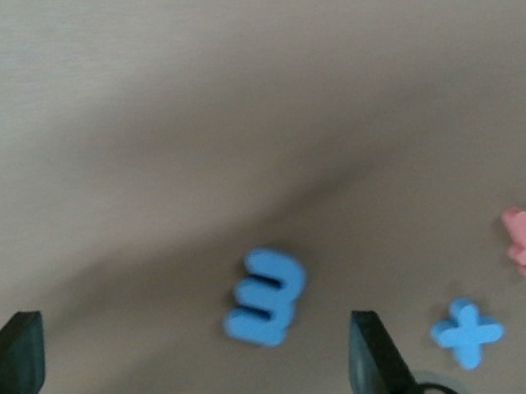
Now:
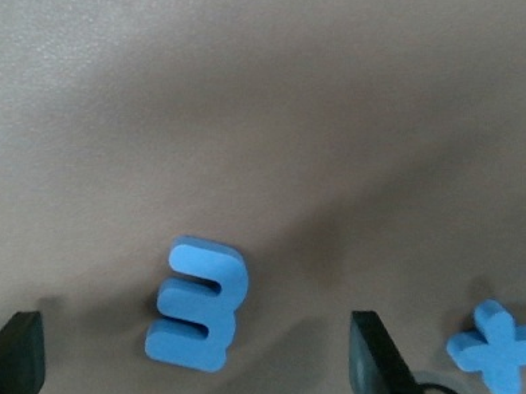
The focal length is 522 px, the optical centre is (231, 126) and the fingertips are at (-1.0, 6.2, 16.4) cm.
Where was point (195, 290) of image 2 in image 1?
[265, 286]
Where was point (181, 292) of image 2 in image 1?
[255, 287]
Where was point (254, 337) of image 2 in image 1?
[301, 321]
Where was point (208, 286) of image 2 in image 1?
[273, 283]
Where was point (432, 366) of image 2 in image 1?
[421, 347]
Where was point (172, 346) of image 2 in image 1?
[245, 327]
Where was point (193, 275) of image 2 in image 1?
[264, 276]
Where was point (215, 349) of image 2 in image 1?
[276, 328]
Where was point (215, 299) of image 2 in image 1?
[278, 293]
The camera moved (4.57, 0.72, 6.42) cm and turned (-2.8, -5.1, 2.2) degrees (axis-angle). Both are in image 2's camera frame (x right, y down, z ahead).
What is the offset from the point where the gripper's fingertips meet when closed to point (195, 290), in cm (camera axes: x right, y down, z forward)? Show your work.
Same point in image 1: (265, 286)
Lens distortion: small
With the camera's turn undone = (265, 286) rotated by (2.8, 5.1, -2.2) degrees = (317, 258)
Parallax in x = 317 - 195 = 122 px
Pixels from centre = 317 - 231 = 86 px
Depth = (focal length · move right - pixels from centre · move ahead) / parallax = (522 · 4.57 - 86 · 6.42) / 122 = (2385.54 - 552.12) / 122 = 1833.42 / 122 = 15.0 cm
Right of the camera = (x - centre x) · depth / focal length = (195 - 231) · 15.0 / 522 = -1.0 cm
Down from the camera = (y - centre y) · depth / focal length = (290 - 126) · 15.0 / 522 = 4.7 cm
From the fingertips = (right, down, depth) - fingertips = (-1.0, 4.7, 15.0) - (-1.0, 6.2, 16.4) = (0.0, -1.5, -1.4) cm
Between the fingers? maybe
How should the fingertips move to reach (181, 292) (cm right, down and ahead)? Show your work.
Same point in image 1: (255, 287)
Lens distortion: small
With the camera's turn undone = (255, 287) rotated by (2.8, 5.1, -2.2) degrees = (307, 259)
Parallax in x = 307 - 181 = 126 px
Pixels from centre = 307 - 231 = 76 px
Depth = (focal length · move right - pixels from centre · move ahead) / parallax = (522 · 4.57 - 76 · 6.42) / 126 = (2385.54 - 487.92) / 126 = 1897.62 / 126 = 15.1 cm
Right of the camera = (x - centre x) · depth / focal length = (181 - 231) · 15.1 / 522 = -1.4 cm
Down from the camera = (y - centre y) · depth / focal length = (292 - 126) · 15.1 / 522 = 4.8 cm
From the fingertips = (right, down, depth) - fingertips = (-1.4, 4.8, 15.1) - (-1.0, 6.2, 16.4) = (-0.4, -1.4, -1.3) cm
Between the fingers? maybe
